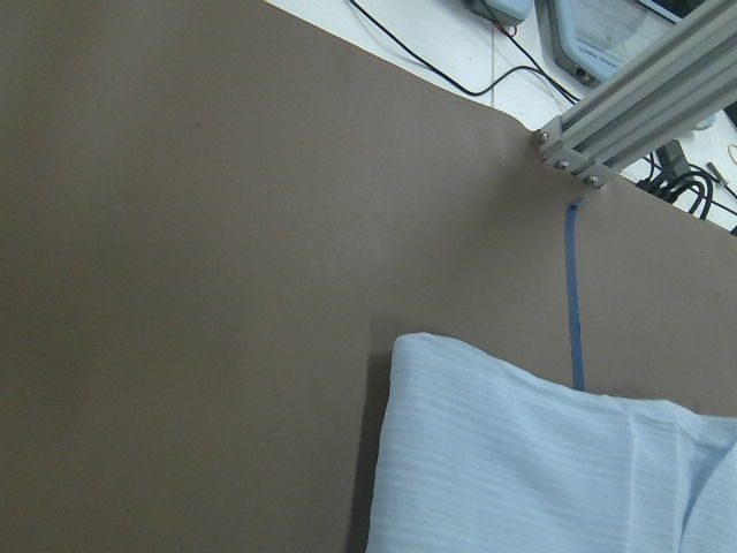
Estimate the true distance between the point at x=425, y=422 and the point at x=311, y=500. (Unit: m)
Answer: 0.072 meters
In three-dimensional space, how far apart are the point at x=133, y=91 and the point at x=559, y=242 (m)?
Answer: 0.302 meters
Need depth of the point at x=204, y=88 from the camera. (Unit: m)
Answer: 0.307 meters
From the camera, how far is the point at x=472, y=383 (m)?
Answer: 0.313 meters
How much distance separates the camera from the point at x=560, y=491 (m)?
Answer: 0.320 meters
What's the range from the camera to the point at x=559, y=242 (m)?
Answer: 0.402 meters
